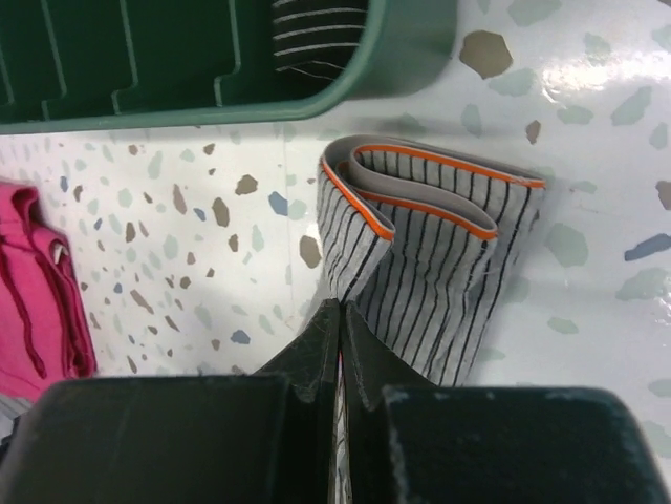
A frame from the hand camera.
Q: For this photo, is the spot at pixel (148, 345) or the spot at pixel (447, 242) closer to the camera?
(A) the spot at pixel (447, 242)
(B) the spot at pixel (148, 345)
A: A
Q: How far is the spot at pixel (203, 74) from me, looking through this camera?
(A) 3.9 in
(B) 7.6 in
A: B
Q: Distance of the spot at pixel (315, 321) relative to the spot at pixel (121, 260)?
(A) 1.2 in
(B) 5.4 in
(C) 11.4 in
(D) 2.6 in
A: C
Q: Of the spot at pixel (617, 49) and the spot at pixel (220, 266), which one is farther from the camera?
(A) the spot at pixel (220, 266)
(B) the spot at pixel (617, 49)
A: A
Q: How far back from the lens is the spot at pixel (315, 321)?
(A) 17.9 in
(B) 35.1 in
(C) 9.1 in
(D) 4.7 in
A: D
